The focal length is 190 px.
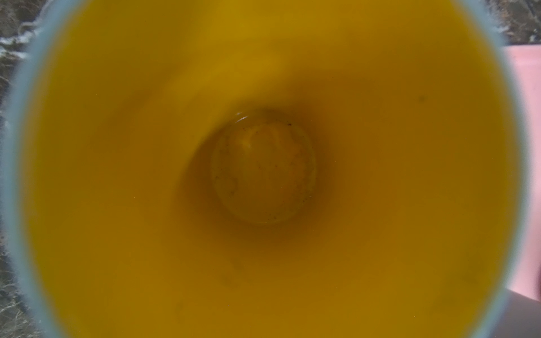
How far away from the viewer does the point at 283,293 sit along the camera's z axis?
0.236ft

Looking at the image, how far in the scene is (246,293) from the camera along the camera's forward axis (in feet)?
0.235

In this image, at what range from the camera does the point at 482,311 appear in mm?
44

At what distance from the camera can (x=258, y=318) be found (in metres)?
0.063

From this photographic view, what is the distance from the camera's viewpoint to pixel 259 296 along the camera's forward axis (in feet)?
0.234

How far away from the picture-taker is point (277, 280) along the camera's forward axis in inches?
3.05

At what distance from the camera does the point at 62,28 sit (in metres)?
0.039

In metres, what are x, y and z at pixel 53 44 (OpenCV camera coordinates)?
(-0.044, -0.024, 0.039)

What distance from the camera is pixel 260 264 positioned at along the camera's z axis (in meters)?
0.085

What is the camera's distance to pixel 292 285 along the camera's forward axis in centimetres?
7.5

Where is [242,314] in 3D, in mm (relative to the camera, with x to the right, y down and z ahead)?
(-9, 46, 64)

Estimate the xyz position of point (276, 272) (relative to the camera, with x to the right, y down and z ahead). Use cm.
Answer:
(0.4, 4.1, 8.1)
